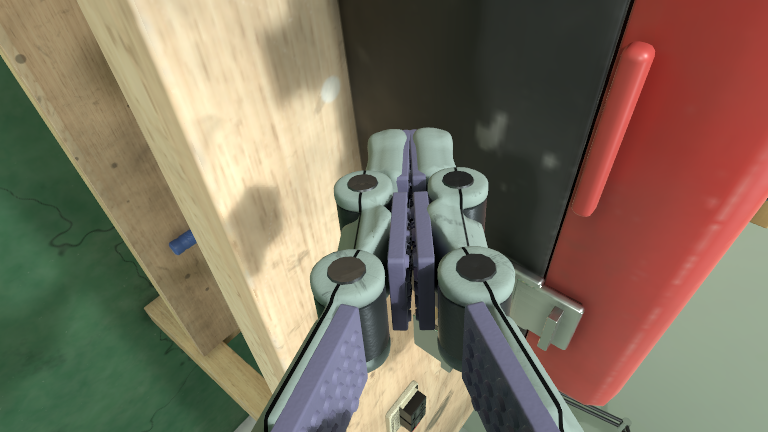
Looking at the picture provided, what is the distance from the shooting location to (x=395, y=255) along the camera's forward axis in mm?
100

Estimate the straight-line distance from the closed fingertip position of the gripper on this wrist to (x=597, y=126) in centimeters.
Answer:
7.1

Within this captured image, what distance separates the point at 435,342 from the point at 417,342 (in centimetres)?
1.8

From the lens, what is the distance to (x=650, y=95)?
145 mm

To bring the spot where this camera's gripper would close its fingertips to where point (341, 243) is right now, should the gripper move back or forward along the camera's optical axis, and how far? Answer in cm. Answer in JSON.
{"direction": "back", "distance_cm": 2.5}

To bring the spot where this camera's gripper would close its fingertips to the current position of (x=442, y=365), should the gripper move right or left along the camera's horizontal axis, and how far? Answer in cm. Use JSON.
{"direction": "right", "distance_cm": 2.2}

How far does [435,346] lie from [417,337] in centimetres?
1.2

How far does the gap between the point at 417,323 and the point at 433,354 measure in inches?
0.93

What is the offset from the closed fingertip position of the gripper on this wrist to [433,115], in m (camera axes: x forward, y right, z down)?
(0.076, 0.014, -0.037)

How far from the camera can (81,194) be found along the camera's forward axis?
997 millimetres

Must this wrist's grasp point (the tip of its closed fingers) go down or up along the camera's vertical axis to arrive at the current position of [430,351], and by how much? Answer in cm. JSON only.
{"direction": "down", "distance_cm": 7.7}

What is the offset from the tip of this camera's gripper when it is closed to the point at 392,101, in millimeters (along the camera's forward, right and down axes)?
(90, -4, -47)

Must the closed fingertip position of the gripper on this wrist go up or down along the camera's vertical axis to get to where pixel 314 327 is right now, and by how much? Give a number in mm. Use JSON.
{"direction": "down", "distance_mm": 28}

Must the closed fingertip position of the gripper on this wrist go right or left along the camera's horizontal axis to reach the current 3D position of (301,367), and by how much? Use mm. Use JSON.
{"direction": "left", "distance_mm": 21}

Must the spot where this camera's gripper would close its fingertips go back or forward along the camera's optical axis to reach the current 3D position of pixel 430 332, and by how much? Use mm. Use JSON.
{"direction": "forward", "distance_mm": 92}

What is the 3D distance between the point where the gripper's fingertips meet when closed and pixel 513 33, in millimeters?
69

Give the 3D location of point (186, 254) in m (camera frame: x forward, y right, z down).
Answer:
(0.964, -0.394, 0.077)

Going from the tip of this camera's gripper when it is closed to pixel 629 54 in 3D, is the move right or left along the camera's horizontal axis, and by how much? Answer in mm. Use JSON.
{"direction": "right", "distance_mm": 61}

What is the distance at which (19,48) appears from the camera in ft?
1.96

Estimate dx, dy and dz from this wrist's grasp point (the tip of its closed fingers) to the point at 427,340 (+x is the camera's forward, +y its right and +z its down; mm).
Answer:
(101, 14, 70)
